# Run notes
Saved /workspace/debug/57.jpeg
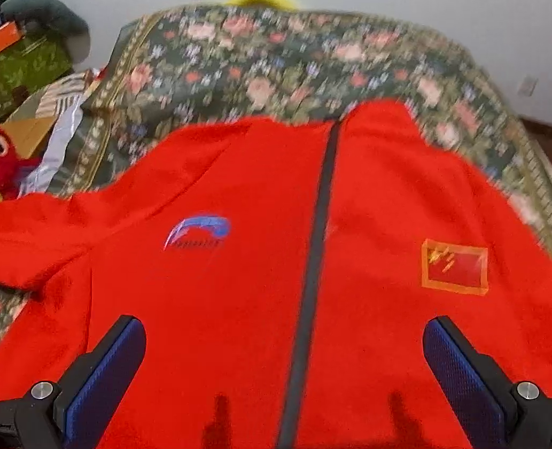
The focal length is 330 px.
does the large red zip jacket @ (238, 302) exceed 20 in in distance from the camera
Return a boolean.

False

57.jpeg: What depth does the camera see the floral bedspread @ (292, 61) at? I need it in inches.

Approximately 19.0 in

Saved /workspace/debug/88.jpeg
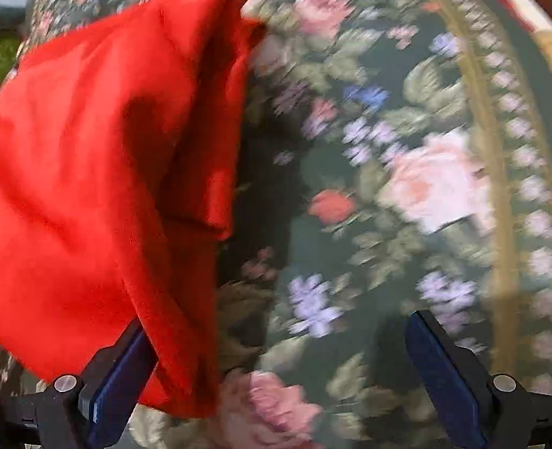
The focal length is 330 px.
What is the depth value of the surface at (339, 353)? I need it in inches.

Approximately 4.9 in

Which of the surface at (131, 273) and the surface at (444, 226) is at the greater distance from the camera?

The surface at (444, 226)

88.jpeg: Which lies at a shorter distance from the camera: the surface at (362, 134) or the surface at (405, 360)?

The surface at (405, 360)

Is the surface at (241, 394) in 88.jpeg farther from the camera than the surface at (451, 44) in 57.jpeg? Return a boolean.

False

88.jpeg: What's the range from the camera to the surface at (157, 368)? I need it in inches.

Approximately 4.1 in

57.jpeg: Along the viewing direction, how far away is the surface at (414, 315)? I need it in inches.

Approximately 8.1 in

